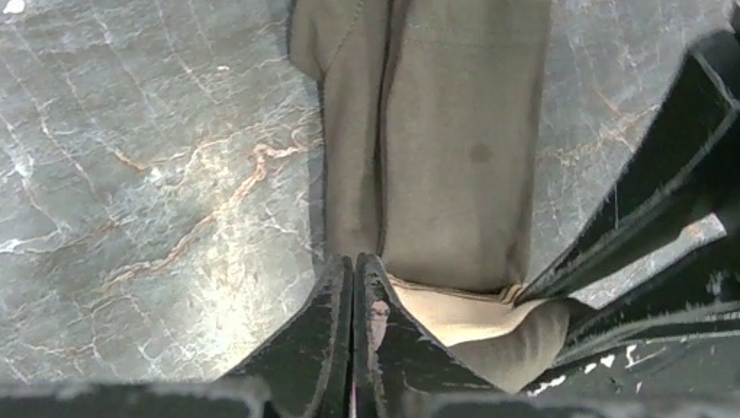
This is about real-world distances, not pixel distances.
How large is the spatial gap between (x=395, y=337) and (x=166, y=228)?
115mm

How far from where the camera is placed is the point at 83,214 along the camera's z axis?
17.7cm

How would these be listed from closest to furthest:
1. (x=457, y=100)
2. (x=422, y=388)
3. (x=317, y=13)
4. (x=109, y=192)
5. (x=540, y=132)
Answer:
(x=422, y=388) < (x=109, y=192) < (x=317, y=13) < (x=457, y=100) < (x=540, y=132)

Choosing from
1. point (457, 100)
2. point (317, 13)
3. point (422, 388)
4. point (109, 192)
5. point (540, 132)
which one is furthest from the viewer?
point (540, 132)

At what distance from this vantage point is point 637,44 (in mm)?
293

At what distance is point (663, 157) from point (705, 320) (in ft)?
0.158

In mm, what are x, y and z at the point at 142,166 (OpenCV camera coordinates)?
(-67, -13, 185)

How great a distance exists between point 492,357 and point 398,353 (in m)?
0.122

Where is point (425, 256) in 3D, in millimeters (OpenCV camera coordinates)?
(20, 17, 226)

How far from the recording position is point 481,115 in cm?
23.6

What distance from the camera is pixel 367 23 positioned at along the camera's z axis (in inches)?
8.39

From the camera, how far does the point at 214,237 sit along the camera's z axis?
0.648 feet

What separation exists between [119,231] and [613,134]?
21.7 centimetres

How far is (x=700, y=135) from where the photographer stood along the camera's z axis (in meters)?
0.161

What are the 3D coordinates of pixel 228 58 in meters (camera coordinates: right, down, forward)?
(-0.044, -0.047, 0.195)

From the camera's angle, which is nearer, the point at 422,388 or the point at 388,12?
the point at 422,388

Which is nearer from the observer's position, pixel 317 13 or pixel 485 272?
pixel 317 13

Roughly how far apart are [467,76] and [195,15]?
10.0cm

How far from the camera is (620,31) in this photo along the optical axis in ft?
0.940

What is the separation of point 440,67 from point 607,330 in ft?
0.346

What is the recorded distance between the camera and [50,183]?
0.172m

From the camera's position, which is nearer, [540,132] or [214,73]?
[214,73]

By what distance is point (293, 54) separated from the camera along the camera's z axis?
0.206 m
